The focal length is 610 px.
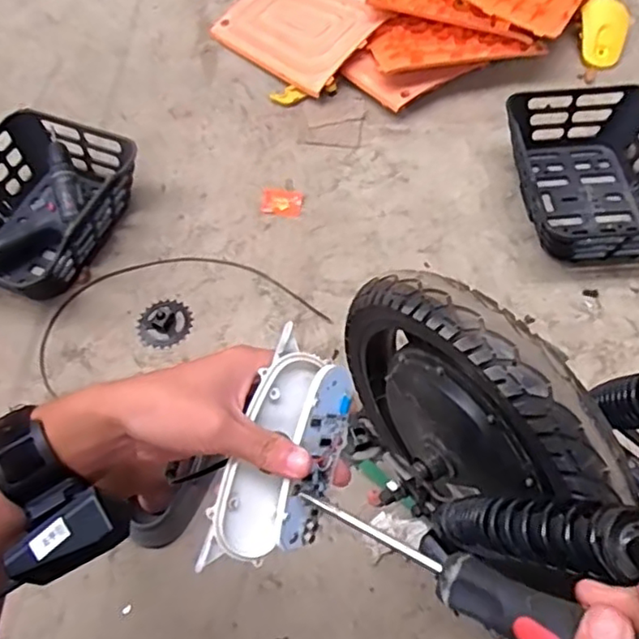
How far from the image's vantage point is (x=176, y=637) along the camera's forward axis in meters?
0.77

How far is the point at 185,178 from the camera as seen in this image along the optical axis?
1.15 meters

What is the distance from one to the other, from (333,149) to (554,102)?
0.40 meters

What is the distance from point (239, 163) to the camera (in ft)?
3.81

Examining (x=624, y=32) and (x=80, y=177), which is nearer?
(x=80, y=177)

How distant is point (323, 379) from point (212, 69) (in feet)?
3.62

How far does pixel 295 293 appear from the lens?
39.90 inches

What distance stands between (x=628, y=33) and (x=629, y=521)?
1248mm

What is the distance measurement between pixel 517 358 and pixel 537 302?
0.53m

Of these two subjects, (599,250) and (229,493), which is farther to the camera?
(599,250)

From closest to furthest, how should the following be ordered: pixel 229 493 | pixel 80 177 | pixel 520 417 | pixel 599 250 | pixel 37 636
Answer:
pixel 229 493 < pixel 520 417 < pixel 37 636 < pixel 599 250 < pixel 80 177

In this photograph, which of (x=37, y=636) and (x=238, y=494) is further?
(x=37, y=636)

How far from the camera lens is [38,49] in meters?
1.37

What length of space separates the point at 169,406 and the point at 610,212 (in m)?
0.96

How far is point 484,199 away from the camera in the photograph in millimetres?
1099

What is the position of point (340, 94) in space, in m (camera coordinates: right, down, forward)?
(0.043, -0.450, 1.229)

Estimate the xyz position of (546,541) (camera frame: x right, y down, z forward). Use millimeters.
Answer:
(146, 143, 396)

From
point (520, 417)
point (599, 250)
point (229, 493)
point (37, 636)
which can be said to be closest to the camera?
point (229, 493)

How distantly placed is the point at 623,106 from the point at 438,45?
0.37m

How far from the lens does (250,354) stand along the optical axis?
385mm

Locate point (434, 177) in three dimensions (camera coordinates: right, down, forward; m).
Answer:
(0.210, -0.261, 1.127)

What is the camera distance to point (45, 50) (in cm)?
136.4

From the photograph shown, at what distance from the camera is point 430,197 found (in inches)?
43.44
